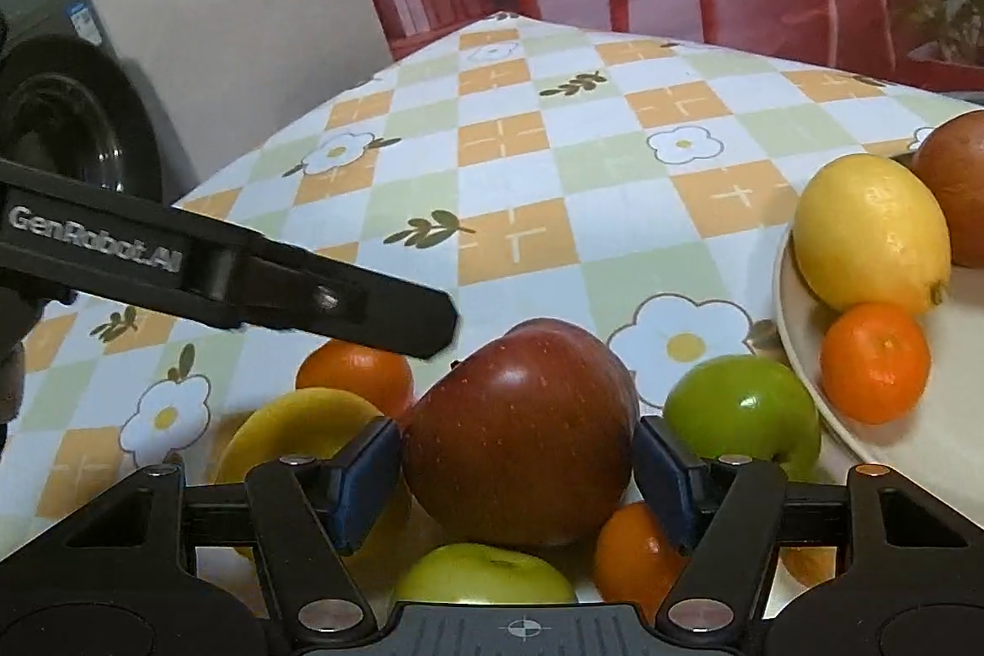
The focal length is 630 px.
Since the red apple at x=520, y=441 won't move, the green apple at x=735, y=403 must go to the left in the image to meet it.
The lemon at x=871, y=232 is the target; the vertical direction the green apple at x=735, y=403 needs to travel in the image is up.
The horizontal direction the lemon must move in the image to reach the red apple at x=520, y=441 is left.
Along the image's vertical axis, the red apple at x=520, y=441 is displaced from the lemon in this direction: down.
